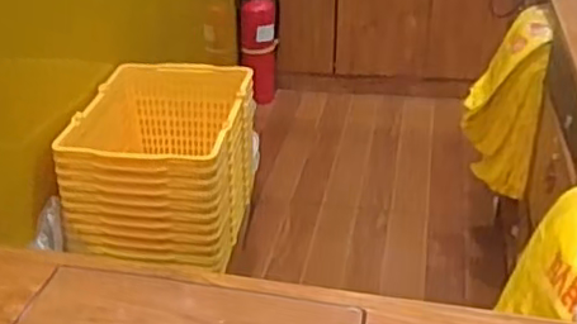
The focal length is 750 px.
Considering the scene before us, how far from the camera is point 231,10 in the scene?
105.97 inches

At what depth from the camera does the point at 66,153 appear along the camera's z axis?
1.31 m

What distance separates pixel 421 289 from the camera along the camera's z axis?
6.405 ft

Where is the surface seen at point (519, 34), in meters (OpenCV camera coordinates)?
(0.467, -0.262, 1.649)

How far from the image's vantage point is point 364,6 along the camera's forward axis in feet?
9.10

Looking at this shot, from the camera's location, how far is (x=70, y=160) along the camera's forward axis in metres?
1.32

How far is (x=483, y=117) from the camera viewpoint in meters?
1.61

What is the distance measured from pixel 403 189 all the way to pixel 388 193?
0.05 metres

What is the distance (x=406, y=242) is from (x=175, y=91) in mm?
815

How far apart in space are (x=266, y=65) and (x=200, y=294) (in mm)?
2158

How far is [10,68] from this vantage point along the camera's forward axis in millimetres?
2050

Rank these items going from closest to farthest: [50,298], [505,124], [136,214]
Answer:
[50,298]
[136,214]
[505,124]

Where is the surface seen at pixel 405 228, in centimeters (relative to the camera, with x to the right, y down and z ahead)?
(31.7, 18.6, 215.3)

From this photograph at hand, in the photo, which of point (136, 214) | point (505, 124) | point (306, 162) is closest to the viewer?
point (136, 214)

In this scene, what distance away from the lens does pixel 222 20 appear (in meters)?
2.69

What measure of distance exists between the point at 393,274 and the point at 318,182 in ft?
1.51

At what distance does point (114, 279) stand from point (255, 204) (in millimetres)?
1484

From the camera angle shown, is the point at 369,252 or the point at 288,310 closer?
the point at 288,310

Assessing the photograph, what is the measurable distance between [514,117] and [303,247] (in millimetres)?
705

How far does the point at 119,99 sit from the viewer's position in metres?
1.64

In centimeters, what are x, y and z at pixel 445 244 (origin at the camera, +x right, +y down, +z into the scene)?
(41.1, 22.3, 208.2)

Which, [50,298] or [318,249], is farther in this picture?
[318,249]
